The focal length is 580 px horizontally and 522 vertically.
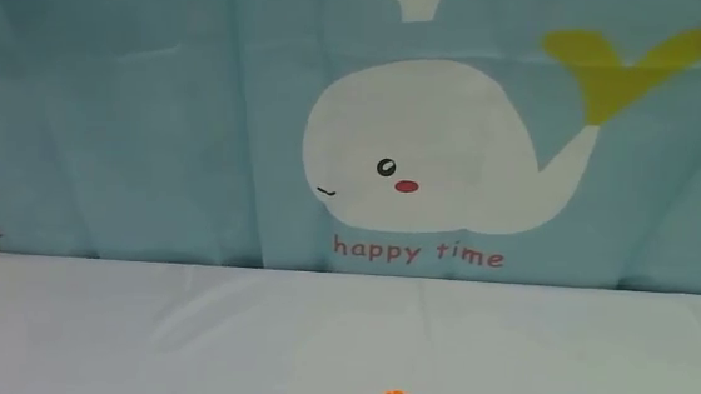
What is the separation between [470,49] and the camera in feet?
1.66

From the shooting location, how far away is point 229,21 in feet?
1.60

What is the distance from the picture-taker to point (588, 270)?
0.69 metres

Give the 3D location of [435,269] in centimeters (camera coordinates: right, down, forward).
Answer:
(9.5, 9.4, 69.0)

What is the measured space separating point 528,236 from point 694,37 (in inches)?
9.15

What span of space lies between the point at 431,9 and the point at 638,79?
170mm

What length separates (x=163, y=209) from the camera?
62.6cm

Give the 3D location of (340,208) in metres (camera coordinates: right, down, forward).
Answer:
(-0.012, 0.014, 0.626)

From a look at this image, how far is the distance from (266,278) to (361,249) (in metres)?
0.12

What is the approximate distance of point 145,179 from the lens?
1.961ft

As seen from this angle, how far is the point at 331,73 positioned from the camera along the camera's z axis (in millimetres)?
523

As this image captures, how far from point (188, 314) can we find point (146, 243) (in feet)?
0.36

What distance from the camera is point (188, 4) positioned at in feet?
1.56

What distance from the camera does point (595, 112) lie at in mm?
541

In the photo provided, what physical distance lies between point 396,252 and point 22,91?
1.388 ft

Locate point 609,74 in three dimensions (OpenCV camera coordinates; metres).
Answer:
(0.192, -0.098, 0.514)

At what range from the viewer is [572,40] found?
1.631 feet
